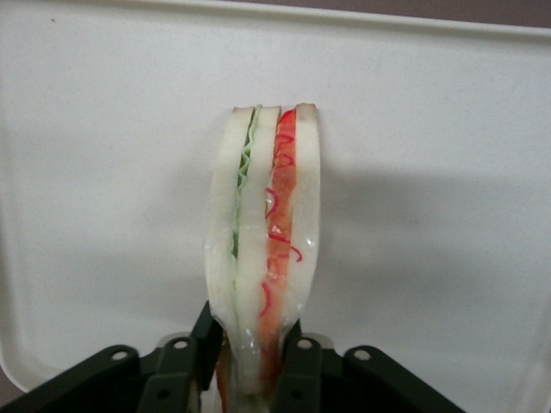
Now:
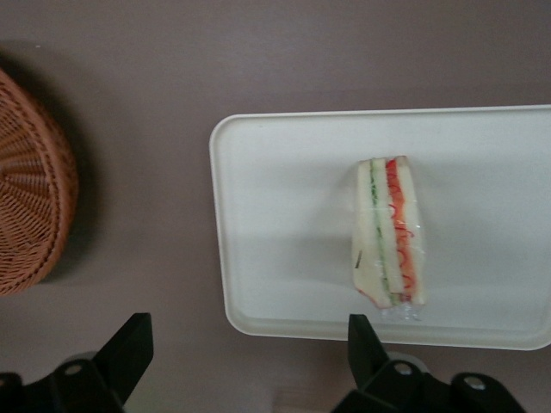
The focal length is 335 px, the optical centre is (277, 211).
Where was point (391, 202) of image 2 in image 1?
[271, 186]
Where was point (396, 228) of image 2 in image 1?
[271, 238]
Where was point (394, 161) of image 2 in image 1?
[294, 112]
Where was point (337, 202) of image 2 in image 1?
[194, 182]
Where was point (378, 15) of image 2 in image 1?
out of view
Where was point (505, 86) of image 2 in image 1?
out of view
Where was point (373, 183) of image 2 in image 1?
[247, 147]
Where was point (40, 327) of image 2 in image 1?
out of view
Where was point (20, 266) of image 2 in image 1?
out of view
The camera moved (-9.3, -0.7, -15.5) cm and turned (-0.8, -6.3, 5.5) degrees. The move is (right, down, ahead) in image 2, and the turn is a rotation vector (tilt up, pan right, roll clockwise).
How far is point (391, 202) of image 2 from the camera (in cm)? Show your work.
In image 1: (271, 186)
Lens distortion: small
Corrected for the turn = (271, 186) rotated by (0.8, 6.3, -5.5) degrees = (305, 180)
Shift in x = 305 - 391 = -86 px
Pixels from centre = 305 - 277 = 28 px
Depth = (focal length · move right - pixels from centre · move ahead) / shift = (335 · (-9.3) - 28 · (-15.5)) / (-86) = (-3115.5 - (-434)) / (-86) = -2681.5 / (-86) = 31.2 cm
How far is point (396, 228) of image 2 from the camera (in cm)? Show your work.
In image 1: (271, 238)
Lens distortion: small
Corrected for the turn = (271, 238) rotated by (0.8, 6.3, -5.5) degrees = (310, 232)
Shift in x = 310 - 396 = -86 px
Pixels from centre = 310 - 277 = 33 px
Depth = (focal length · move right - pixels from centre · move ahead) / shift = (335 · (-9.3) - 33 · (-15.5)) / (-86) = (-3115.5 - (-511.5)) / (-86) = -2604 / (-86) = 30.3 cm
